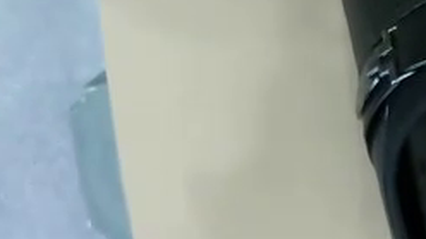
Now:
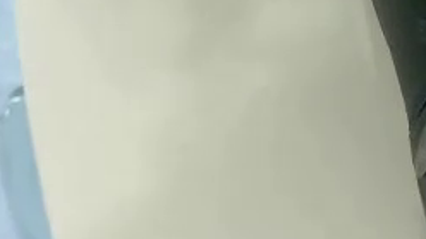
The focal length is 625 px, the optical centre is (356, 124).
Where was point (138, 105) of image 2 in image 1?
[184, 76]
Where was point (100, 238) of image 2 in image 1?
[154, 172]
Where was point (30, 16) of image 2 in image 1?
[109, 13]
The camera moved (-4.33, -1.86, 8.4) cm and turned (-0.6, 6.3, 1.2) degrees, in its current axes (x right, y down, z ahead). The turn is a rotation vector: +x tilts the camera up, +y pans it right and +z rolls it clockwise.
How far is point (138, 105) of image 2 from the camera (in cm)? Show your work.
Match in image 1: (184, 76)
Lens distortion: too large to triangulate
Depth by eye ≈ 21.2 cm
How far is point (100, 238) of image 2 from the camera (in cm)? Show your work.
Match in image 1: (154, 172)
Lens distortion: too large to triangulate
Depth by eye ≈ 22.5 cm
